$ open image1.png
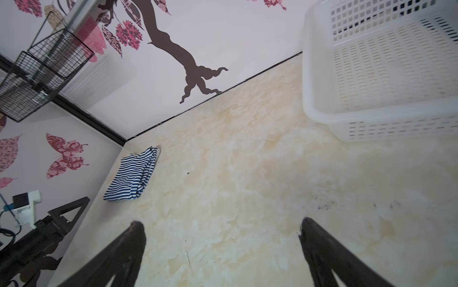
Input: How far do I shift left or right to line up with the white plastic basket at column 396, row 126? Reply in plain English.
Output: The side offset from the fingertips to the white plastic basket at column 396, row 126 works out to 8.8 inches to the right.
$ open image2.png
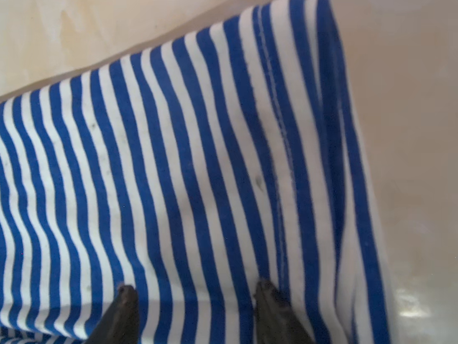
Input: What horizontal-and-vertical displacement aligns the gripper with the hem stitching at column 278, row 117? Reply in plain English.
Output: Pointing the fingers straight at the hem stitching at column 278, row 117 calls for a shift of 1.1 inches to the right and 2.1 inches up.
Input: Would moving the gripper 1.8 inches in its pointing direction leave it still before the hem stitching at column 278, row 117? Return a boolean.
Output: False
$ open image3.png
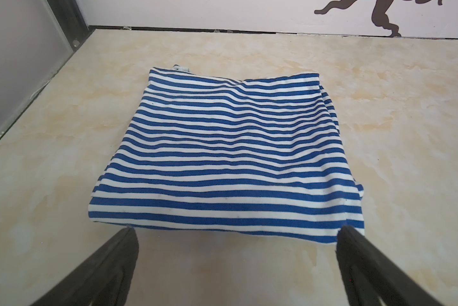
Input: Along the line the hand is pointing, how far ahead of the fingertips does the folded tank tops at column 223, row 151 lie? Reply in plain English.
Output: The approach depth from the fingertips to the folded tank tops at column 223, row 151 is about 4.5 inches.
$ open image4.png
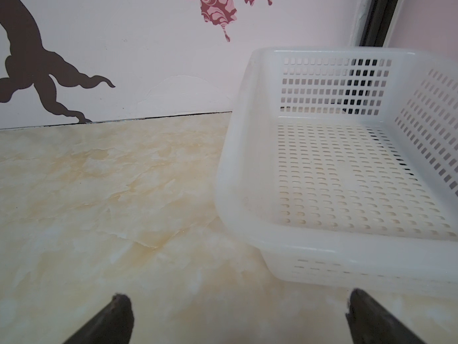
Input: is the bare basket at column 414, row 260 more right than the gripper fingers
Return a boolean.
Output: True
